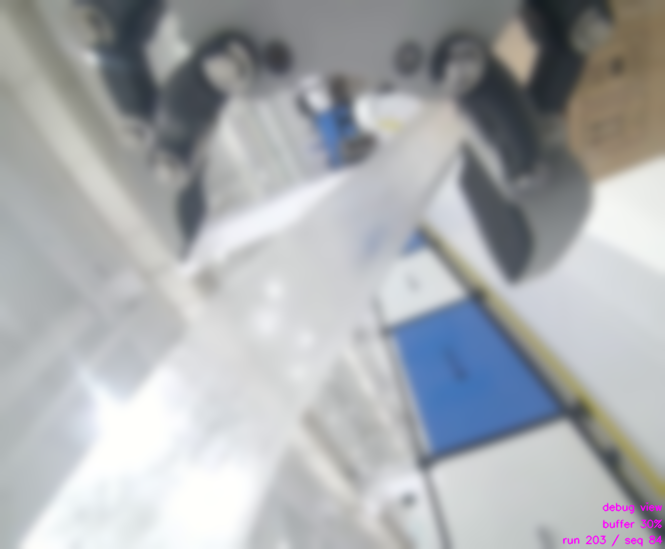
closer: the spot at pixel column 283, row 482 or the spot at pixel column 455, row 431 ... the spot at pixel column 455, row 431
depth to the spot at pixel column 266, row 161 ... 8.73 metres
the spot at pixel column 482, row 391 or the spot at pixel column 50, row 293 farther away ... the spot at pixel column 50, row 293
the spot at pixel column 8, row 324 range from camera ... 5.55 metres
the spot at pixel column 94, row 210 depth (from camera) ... 7.30 metres
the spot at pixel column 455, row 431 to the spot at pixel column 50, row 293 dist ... 8.36 metres
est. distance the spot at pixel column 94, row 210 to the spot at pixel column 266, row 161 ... 4.36 metres
